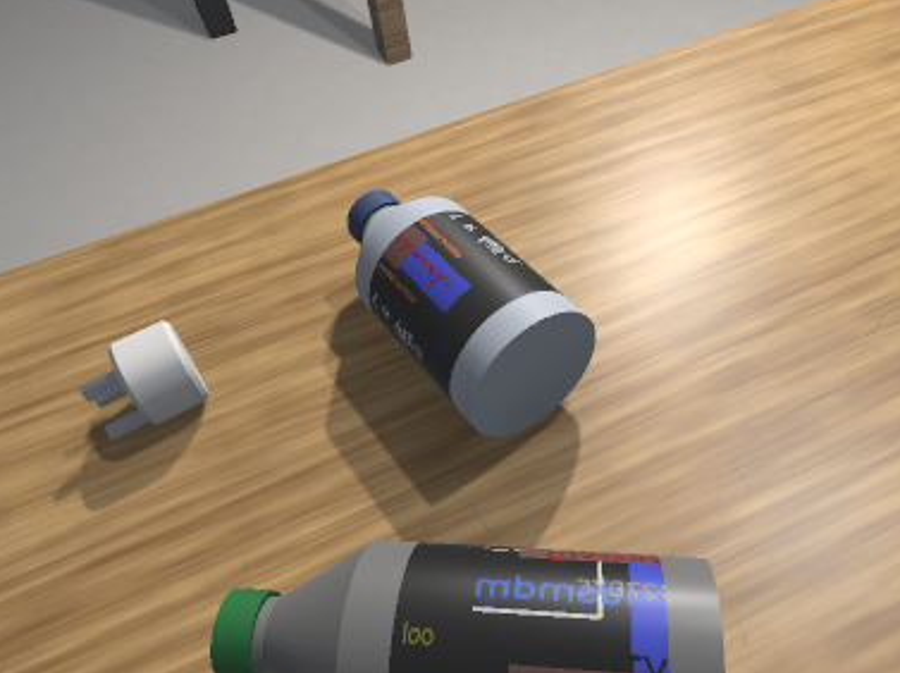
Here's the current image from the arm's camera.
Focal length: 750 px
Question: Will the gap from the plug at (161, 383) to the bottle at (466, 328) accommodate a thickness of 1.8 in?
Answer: Yes

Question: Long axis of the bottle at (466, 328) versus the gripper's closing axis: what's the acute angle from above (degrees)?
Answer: 54

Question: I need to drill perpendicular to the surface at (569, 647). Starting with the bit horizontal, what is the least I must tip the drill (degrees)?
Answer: 77

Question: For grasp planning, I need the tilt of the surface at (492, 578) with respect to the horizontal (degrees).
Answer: 22

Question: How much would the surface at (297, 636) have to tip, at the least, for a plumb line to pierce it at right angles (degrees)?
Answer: 37

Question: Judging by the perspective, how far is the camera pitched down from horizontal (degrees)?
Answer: 48

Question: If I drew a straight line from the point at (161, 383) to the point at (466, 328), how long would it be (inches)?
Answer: 5.6

